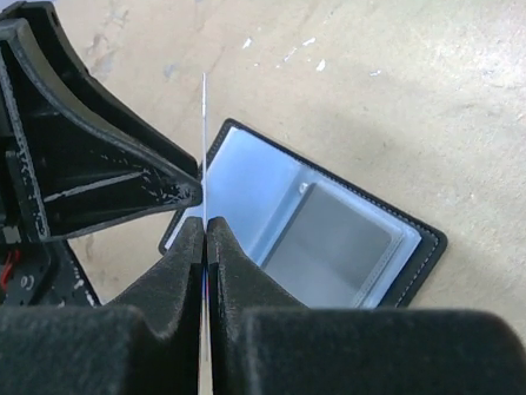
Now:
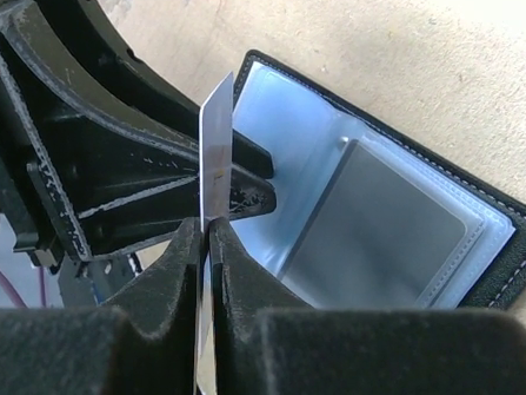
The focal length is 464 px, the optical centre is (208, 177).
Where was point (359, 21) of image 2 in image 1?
[315, 105]
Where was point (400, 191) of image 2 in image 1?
[346, 217]
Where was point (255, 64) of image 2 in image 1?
[232, 129]
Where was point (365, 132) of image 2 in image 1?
[320, 178]
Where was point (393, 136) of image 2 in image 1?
[340, 181]
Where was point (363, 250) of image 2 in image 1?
[318, 260]
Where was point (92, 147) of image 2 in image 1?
moved
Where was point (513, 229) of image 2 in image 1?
[420, 238]
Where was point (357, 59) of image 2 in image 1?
[312, 130]
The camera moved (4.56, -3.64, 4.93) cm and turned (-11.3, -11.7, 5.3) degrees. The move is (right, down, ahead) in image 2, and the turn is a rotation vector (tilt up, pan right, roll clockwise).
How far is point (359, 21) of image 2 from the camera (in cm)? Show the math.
Match in image 1: (315, 105)
Lens distortion: small
Without the rotation = (315, 105) rotated by (11.3, 11.7, -5.3) degrees = (418, -18)
Shift in x = 418 - 359 = 59 px
Pixels from centre = 418 - 208 = 210 px
Depth = (focal length * move right - pixels from centre * move ahead) / shift = (464 * 4.56 - 210 * 4.93) / 59 = (2115.84 - 1035.3) / 59 = 1080.54 / 59 = 18.3 cm
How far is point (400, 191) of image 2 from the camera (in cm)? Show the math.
Match in image 1: (346, 217)
Lens distortion: small
Without the rotation = (346, 217) rotated by (11.3, 11.7, -5.3) degrees = (458, 106)
Shift in y = 106 - 191 = -85 px
Pixels from centre = 106 - 177 = -71 px
Depth = (focal length * move down - pixels from centre * move ahead) / shift = (464 * (-3.64) - (-71) * 4.93) / (-85) = (-1688.96 - (-350.03)) / (-85) = -1338.93 / (-85) = 15.8 cm
